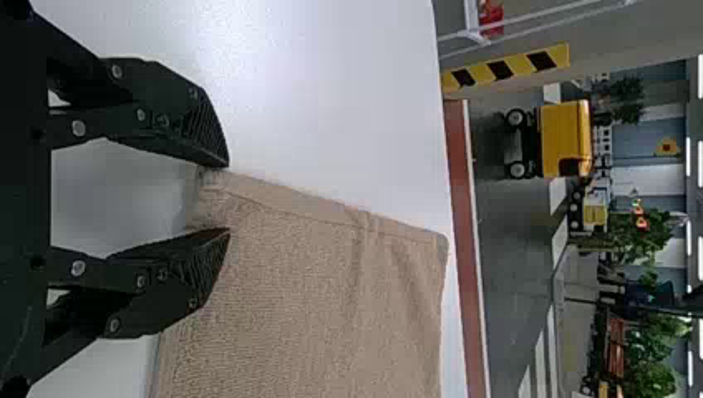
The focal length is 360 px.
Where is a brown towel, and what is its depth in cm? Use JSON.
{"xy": [315, 324], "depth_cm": 27.5}
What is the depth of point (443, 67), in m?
1.947
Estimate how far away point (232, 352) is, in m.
0.223
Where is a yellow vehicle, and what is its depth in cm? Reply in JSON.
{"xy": [549, 145], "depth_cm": 349.2}
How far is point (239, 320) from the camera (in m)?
0.228
